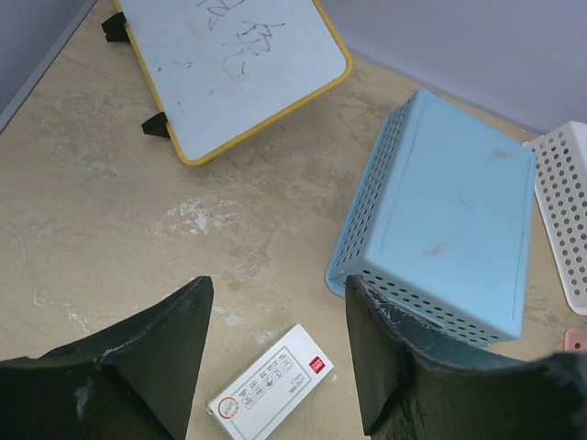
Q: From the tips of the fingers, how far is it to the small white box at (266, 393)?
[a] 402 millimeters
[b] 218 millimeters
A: [b]
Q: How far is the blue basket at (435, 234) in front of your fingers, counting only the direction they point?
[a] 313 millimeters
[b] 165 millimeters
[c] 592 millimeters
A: [b]
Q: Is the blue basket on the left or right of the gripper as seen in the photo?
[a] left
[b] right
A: [b]
